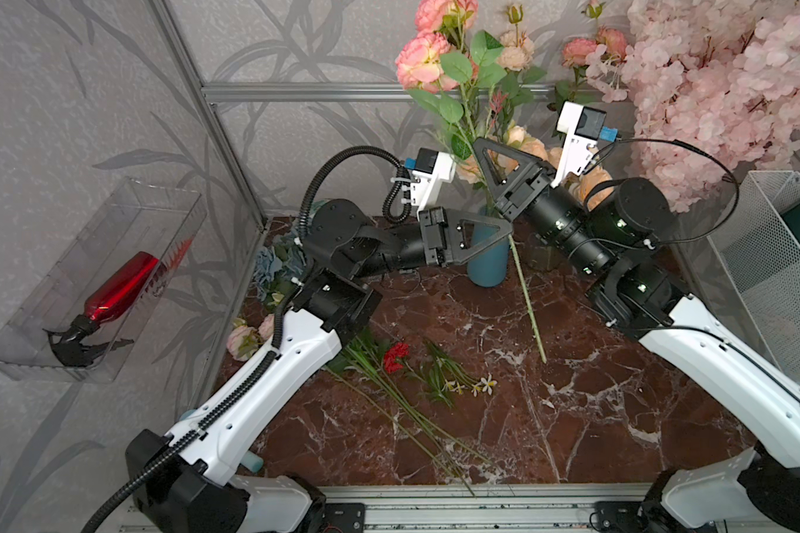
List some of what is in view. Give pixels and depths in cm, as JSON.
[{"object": "large peach rose spray", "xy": [516, 136], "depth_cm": 56.2}, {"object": "peach rose spray stem", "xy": [516, 51], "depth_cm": 80.7}, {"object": "teal ceramic vase", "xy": [488, 267], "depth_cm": 99.1}, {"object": "blue-grey rose bunch", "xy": [285, 259], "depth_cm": 103.9}, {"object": "pink cherry blossom tree", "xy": [718, 73], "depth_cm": 74.1}, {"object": "red carnation stem", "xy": [395, 355], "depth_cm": 91.2}]
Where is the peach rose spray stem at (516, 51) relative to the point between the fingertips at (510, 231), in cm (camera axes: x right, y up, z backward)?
5.2, 35.2, -28.6
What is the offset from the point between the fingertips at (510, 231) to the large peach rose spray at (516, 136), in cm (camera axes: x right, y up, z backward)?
1.4, 12.5, -4.1
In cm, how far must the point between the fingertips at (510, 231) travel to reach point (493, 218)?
2.8
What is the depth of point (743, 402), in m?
0.427
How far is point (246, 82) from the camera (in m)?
0.953
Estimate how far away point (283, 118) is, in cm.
102.8
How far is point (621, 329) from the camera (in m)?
0.463
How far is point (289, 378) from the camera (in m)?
0.460
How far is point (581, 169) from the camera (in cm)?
48.5
